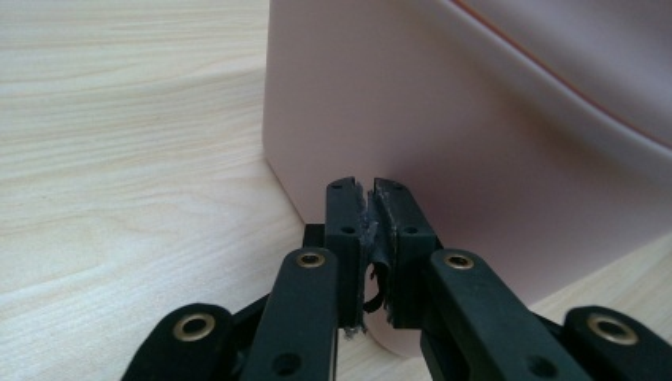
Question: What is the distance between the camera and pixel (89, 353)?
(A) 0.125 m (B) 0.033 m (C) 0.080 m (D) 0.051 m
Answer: (A) 0.125 m

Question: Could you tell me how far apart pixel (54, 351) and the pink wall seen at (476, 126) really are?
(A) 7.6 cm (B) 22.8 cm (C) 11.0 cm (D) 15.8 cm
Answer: (D) 15.8 cm

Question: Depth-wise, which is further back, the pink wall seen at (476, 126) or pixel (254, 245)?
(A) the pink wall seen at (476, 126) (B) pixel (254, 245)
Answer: (B) pixel (254, 245)

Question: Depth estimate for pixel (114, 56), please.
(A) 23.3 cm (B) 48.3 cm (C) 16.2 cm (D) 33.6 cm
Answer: (A) 23.3 cm

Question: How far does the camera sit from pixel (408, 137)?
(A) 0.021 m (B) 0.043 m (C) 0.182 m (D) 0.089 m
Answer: (D) 0.089 m

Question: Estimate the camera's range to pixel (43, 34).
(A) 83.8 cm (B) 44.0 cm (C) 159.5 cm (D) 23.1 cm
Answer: (D) 23.1 cm

